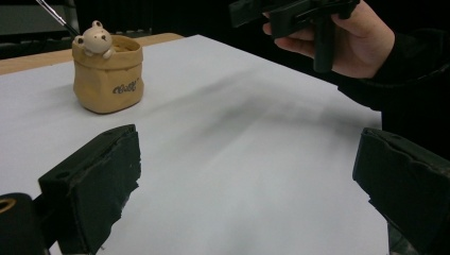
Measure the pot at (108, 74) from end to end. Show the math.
Physical size: about 9.7 cm
Opposite edges: (106, 29), (109, 112)
Size in the image = sqrt((109 - 106)^2 + (112 - 29)^2) = 83 px
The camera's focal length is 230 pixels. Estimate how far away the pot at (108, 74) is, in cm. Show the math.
Distance from the camera = focal length * physical size / size in the image = 230 * 9.7 / 83 = 26.9 cm
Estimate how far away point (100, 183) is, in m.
0.066
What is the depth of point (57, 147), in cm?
23.3
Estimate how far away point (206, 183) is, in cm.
23.5
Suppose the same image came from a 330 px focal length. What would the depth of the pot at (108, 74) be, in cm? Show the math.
Distance from the camera = focal length * physical size / size in the image = 330 * 9.7 / 83 = 38.6 cm
